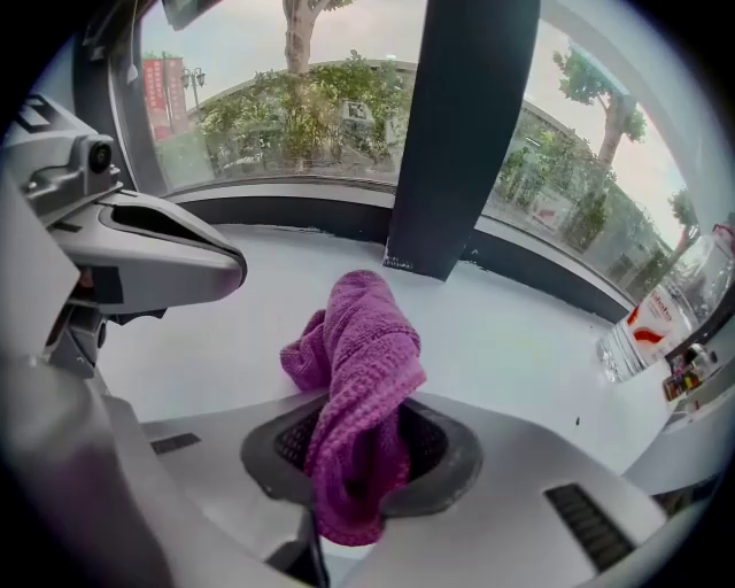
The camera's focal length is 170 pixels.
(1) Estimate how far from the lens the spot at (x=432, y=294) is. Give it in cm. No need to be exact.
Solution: About 17cm
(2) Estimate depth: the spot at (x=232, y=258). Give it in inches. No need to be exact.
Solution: About 3in
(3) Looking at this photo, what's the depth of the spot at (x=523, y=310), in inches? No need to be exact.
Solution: About 7in
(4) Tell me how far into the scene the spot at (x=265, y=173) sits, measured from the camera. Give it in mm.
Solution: About 249mm
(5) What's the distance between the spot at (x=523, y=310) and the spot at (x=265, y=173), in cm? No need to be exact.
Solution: About 45cm
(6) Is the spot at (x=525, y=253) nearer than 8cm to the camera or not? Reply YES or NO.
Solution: NO
